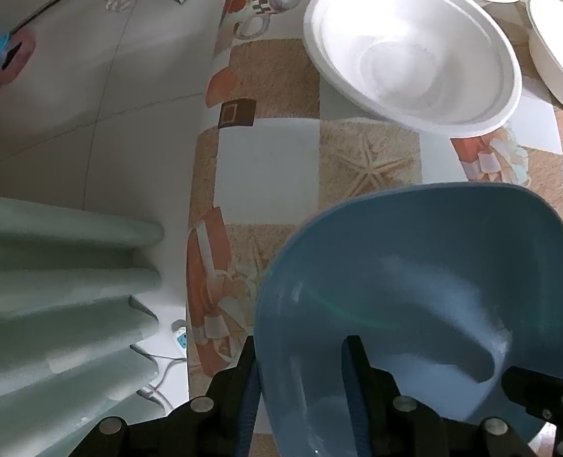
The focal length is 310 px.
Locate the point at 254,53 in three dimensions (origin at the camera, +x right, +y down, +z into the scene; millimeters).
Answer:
(-20, -121, 189)

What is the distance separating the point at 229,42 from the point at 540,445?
1.251 feet

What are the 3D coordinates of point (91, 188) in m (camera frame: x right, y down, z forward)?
(-0.644, -0.152, 0.907)

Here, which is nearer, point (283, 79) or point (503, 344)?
point (503, 344)

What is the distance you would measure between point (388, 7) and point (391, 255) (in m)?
0.175

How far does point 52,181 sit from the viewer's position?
0.943m

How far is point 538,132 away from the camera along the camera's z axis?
0.158 meters

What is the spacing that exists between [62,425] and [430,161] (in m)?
0.770

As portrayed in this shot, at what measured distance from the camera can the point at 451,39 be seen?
169 mm

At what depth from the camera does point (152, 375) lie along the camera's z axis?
2.624 feet

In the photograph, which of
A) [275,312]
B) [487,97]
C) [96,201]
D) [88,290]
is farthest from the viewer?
[96,201]

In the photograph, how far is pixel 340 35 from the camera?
16.7cm

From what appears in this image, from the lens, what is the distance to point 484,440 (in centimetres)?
5.1

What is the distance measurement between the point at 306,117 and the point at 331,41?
0.052m

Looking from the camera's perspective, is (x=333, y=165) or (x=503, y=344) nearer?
(x=503, y=344)

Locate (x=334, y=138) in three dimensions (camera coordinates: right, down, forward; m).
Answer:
(0.030, -0.053, 0.176)

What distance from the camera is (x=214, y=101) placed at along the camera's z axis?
0.617 ft

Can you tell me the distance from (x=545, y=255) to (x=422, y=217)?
64mm

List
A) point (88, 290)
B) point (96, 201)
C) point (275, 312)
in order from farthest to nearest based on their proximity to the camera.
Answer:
point (96, 201)
point (88, 290)
point (275, 312)

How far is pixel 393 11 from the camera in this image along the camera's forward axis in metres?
0.167

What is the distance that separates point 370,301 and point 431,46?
18.5 centimetres

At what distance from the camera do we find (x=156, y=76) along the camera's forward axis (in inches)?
36.67
